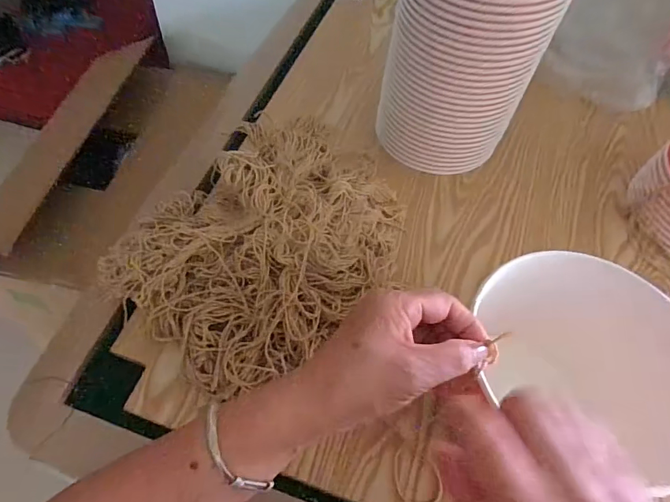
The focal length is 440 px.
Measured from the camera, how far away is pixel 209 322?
40.1cm

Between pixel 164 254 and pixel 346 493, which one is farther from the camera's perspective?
pixel 164 254

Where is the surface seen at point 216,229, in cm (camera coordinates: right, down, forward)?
(-11.6, -2.1, 42.3)

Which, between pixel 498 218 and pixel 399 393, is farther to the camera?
pixel 498 218

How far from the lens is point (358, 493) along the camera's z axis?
0.366 m

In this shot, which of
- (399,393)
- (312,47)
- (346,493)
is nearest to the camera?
(399,393)

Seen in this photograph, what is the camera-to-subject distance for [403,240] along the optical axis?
49.7cm

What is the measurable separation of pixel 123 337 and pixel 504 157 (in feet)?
1.657

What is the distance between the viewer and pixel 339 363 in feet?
0.841

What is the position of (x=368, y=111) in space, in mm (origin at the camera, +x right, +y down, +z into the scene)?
(47, -202, 633)

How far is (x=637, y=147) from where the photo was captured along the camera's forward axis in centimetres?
61.5

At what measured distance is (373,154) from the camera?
0.576 metres

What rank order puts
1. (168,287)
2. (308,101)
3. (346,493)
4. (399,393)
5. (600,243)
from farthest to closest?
(308,101)
(600,243)
(168,287)
(346,493)
(399,393)

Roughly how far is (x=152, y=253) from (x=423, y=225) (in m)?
0.299

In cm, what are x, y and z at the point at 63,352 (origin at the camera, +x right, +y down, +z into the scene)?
(-26.1, 9.8, 40.9)

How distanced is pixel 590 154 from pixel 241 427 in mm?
582

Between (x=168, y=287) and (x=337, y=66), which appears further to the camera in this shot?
(x=337, y=66)

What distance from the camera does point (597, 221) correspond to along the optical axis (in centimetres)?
53.5

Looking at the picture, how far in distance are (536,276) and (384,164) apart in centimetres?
27.0

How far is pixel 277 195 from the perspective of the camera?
0.450m

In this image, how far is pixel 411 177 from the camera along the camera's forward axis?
0.555 metres

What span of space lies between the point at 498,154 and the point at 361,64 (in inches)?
10.20

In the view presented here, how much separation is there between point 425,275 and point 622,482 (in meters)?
0.286
